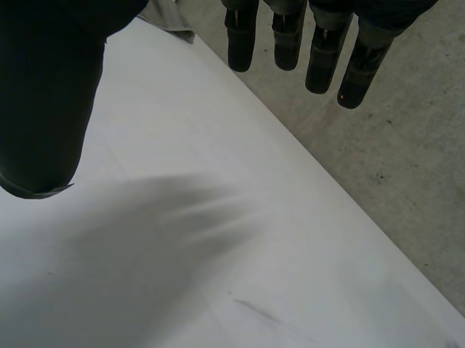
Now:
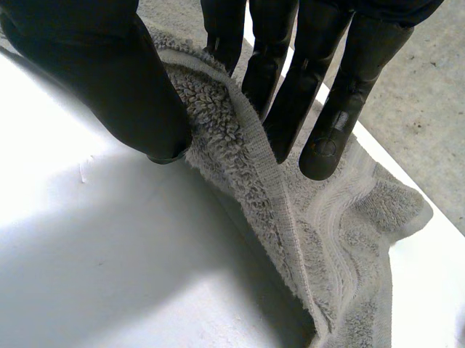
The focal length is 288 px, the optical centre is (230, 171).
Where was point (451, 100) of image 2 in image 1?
[407, 154]
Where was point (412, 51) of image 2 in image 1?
[370, 109]
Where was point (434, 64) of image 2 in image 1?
[389, 122]
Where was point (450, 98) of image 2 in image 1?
[406, 152]
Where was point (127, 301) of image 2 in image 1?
out of view
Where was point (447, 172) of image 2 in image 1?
[410, 221]
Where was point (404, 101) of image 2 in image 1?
[366, 154]
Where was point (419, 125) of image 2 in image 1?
[381, 176]
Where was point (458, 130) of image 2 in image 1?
[415, 182]
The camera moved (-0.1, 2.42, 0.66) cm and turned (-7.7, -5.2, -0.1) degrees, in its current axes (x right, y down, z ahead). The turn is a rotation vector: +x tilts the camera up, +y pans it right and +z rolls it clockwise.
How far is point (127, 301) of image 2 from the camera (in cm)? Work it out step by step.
Match in image 1: out of view, so can't triangulate
Depth by eye ≈ 12.3 cm
